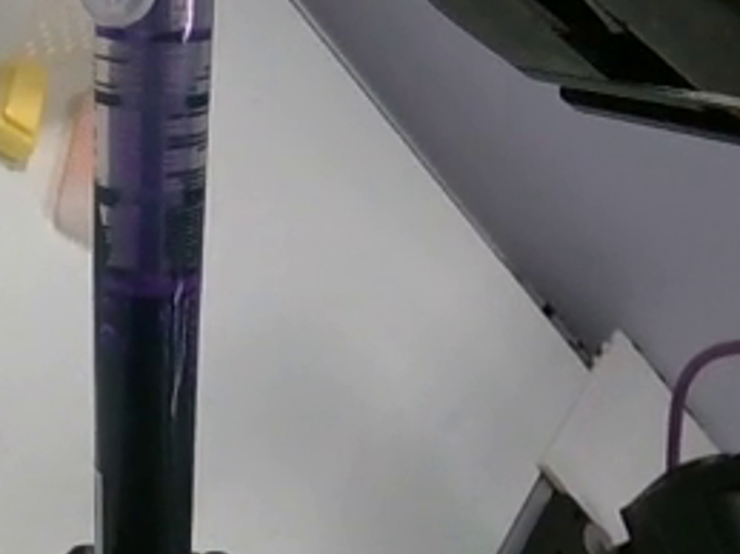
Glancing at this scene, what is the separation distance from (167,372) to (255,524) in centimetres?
36.3

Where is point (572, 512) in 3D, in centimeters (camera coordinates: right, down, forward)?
(11.0, 12.9, 62.0)

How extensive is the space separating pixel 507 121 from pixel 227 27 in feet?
0.692

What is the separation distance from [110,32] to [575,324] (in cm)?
73.5

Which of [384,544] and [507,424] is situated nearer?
[384,544]

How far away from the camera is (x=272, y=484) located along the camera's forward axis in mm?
465

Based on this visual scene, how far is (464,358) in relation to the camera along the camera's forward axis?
0.636 meters

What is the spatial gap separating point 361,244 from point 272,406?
15.5cm

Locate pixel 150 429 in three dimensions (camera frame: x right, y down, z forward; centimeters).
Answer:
(-1.9, 1.3, 9.6)

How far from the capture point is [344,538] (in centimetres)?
48.0

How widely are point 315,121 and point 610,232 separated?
0.224 meters

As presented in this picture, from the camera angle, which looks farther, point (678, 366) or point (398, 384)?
point (678, 366)

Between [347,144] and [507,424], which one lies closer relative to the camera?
[507,424]

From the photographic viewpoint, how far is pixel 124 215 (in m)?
0.090

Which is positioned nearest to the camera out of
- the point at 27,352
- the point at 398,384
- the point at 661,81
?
the point at 661,81

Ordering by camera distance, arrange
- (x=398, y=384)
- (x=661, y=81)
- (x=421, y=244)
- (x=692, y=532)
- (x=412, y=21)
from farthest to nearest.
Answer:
(x=412, y=21) → (x=421, y=244) → (x=398, y=384) → (x=692, y=532) → (x=661, y=81)

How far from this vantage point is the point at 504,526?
22.62 inches

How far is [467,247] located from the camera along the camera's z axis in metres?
0.713

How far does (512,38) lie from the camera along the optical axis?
0.142m

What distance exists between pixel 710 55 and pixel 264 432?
0.378 m

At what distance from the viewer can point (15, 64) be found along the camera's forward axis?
474 millimetres

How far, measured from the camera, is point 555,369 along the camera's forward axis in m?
0.706

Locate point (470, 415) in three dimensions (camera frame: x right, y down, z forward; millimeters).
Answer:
(53, 74, 607)
